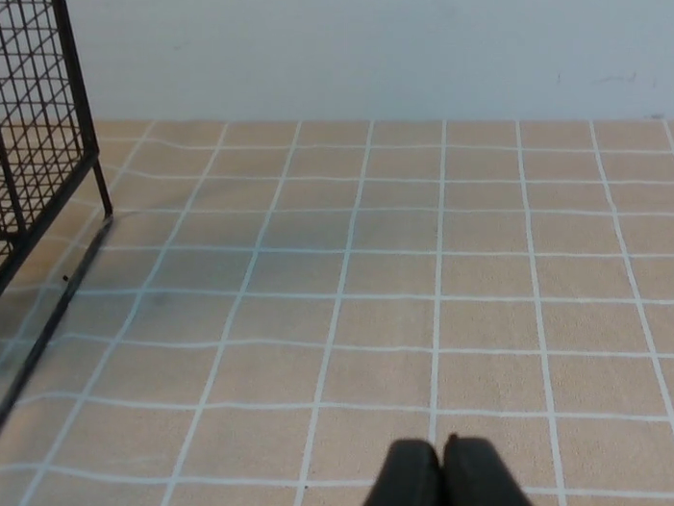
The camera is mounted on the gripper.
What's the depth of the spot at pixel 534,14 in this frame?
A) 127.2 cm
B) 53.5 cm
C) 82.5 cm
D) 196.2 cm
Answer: B
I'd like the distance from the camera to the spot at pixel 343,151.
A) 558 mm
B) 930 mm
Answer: A
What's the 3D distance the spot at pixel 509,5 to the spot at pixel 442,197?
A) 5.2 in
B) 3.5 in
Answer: A
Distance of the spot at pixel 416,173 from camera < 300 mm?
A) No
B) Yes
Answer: A
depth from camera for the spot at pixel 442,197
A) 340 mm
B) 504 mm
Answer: B
